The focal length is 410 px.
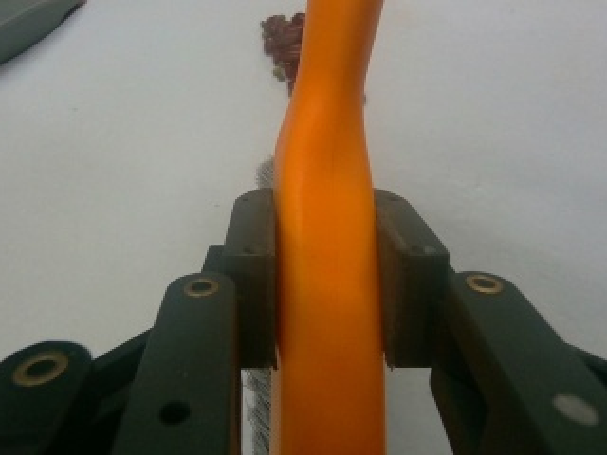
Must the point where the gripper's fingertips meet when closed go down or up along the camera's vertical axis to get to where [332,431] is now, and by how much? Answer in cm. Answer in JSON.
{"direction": "down", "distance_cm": 3.2}

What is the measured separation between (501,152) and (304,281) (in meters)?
0.16

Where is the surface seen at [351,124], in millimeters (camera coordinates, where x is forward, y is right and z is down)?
(79, 9, -20)

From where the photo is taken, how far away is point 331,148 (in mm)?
77

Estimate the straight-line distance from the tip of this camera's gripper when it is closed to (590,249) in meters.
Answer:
0.13

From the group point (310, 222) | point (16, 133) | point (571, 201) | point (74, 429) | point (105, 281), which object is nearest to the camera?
point (74, 429)

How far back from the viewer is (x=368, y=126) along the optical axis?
0.744ft

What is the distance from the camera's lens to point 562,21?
0.24m

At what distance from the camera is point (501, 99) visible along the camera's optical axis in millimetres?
217

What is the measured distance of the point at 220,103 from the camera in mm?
261

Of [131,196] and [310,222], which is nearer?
[310,222]

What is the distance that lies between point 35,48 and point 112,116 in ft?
0.49

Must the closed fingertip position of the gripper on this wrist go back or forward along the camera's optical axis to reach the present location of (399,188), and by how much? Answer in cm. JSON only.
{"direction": "forward", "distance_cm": 9.0}

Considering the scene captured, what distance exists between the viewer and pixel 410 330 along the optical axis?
0.263 feet

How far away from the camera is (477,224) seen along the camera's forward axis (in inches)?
7.30

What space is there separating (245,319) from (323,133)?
37 millimetres

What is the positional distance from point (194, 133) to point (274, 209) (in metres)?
0.18

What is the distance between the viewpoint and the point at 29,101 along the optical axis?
0.31 metres

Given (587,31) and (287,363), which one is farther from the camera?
(587,31)

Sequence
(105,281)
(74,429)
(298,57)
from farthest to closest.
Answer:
(298,57), (105,281), (74,429)

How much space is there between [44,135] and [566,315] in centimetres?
32.4

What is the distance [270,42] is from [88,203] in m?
0.16

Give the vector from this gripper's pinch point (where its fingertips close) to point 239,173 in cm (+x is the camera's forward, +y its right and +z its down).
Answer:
(11.6, -4.0, -3.6)

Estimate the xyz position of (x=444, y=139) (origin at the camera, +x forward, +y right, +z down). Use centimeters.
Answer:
(21.2, 7.2, -4.5)

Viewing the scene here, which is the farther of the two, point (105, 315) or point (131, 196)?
point (131, 196)

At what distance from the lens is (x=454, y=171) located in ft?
0.66

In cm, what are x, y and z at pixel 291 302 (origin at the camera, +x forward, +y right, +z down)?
(8.2, -0.3, 1.5)
